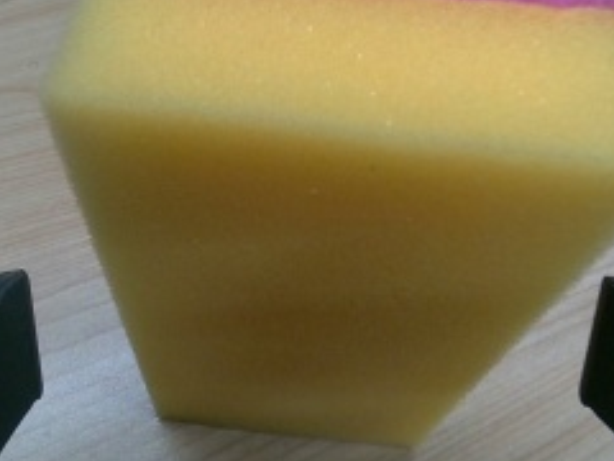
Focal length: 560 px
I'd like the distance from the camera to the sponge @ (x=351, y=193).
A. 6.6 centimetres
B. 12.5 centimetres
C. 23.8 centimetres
A
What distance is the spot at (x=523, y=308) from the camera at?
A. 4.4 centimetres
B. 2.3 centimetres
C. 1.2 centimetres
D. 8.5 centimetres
D
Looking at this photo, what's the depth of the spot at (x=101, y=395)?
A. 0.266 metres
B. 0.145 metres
B
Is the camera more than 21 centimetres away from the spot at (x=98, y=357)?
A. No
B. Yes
A
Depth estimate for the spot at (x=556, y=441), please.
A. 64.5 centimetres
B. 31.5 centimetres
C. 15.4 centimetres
C
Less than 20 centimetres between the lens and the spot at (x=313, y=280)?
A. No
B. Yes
B
